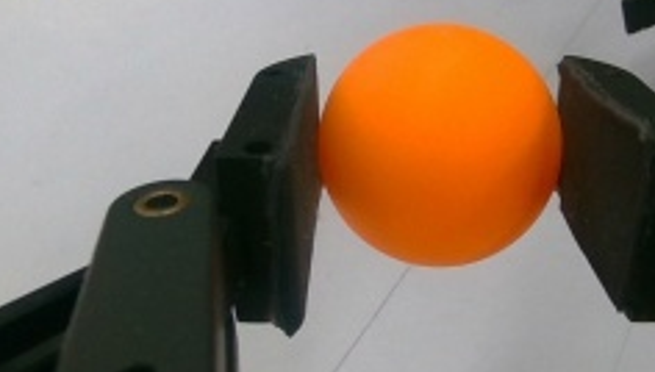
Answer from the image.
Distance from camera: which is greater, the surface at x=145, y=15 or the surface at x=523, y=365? the surface at x=145, y=15
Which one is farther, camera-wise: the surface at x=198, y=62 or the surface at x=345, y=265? the surface at x=198, y=62
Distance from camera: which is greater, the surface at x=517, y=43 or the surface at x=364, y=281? the surface at x=517, y=43
